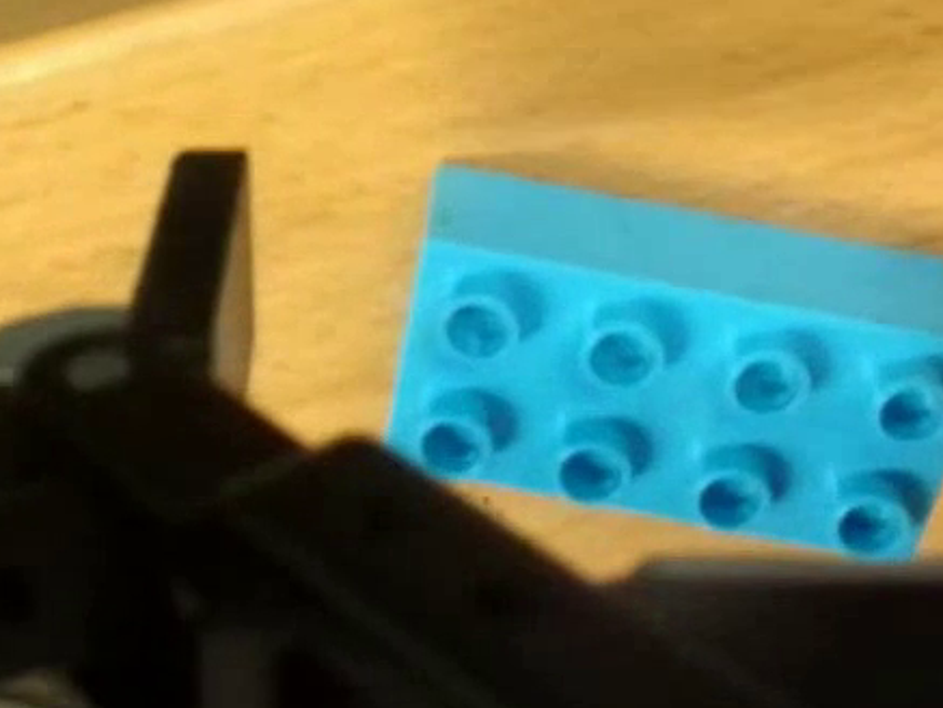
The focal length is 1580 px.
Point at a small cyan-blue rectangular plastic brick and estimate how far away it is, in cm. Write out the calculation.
Location: (685, 372)
Edge pixels: (665, 516), (721, 217)
Apparent size = √((721 - 665)² + (516 - 217)²) = 304 px
Physical size ≈ 3.8 cm
Depth = focal length · physical size / apparent size = 1580 · 3.8 / 304 = 19.8 cm
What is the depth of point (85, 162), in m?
0.203
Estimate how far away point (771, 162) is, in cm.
19.7
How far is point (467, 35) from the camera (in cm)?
19.2
